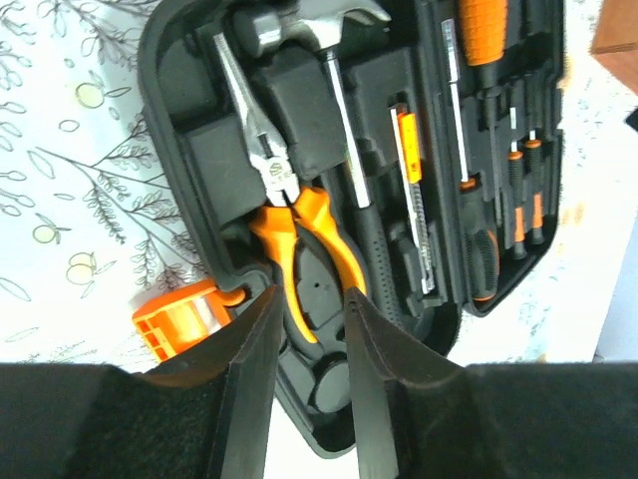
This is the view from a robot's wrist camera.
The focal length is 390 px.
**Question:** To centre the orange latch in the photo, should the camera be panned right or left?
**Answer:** left

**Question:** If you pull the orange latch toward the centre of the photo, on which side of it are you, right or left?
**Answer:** right

